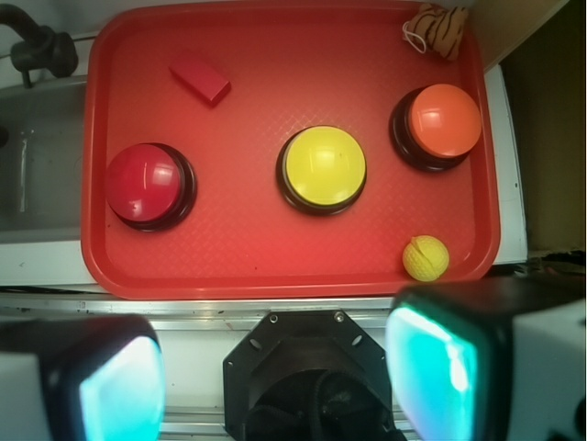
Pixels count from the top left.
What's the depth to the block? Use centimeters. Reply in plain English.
Looking through the camera, the block is about 29.4 centimeters away.
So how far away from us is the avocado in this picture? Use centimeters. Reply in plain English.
I can't tell, because I don't see any avocado.
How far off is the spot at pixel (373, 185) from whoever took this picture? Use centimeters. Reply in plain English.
From where the picture was taken, the spot at pixel (373, 185) is about 29.9 centimeters away.
